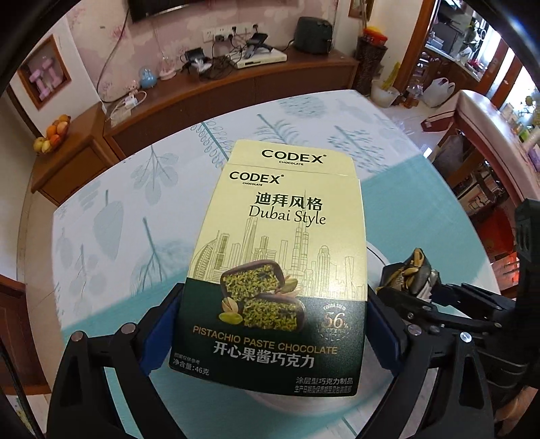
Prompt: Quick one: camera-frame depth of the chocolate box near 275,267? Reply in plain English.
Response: It's about 9.8 cm away.

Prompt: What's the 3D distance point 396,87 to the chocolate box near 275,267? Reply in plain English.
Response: Just about 210.5 cm.

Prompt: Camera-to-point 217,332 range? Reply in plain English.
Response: Point 217,332 sits about 8.3 cm away.

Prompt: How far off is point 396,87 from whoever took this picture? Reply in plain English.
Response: Around 129.5 cm.

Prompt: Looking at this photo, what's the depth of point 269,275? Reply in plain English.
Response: 9.6 cm from the camera.

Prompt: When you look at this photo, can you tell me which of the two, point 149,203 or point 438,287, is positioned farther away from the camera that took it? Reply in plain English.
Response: Point 149,203.

